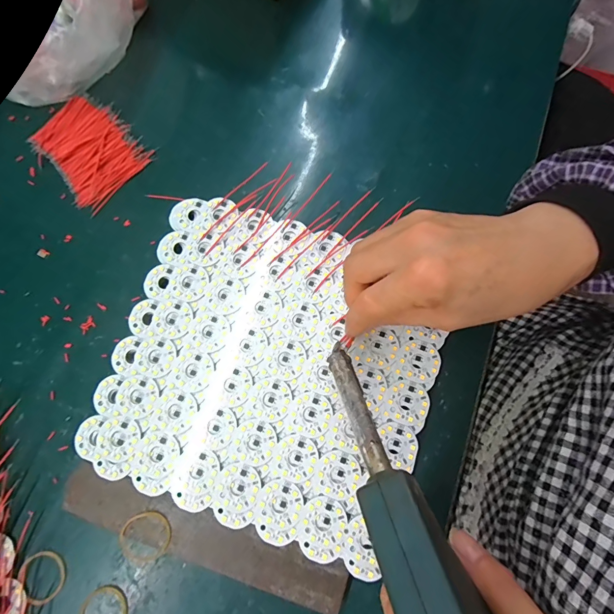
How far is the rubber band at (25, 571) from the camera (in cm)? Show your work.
Edge pixels: (42, 550), (42, 606)
Real span: about 3.9 cm
Span in pixels = 606 - 550 = 56 px
Focal length: about 370 px
Distance from the camera = focal length * real span / span in pixels = 370 * 3.9 / 56 = 25.8 cm
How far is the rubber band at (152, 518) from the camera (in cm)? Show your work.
Edge pixels: (144, 510), (144, 565)
Real span: about 3.7 cm
Span in pixels = 565 - 510 = 55 px
Distance from the camera = focal length * real span / span in pixels = 370 * 3.7 / 55 = 24.9 cm
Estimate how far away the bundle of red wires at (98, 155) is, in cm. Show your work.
Edge pixels: (54, 114), (122, 186)
Real span: about 9.0 cm
Span in pixels = sqrt((122 - 54)^2 + (186 - 114)^2) = 99 px
Distance from the camera = focal length * real span / span in pixels = 370 * 9.0 / 99 = 33.6 cm
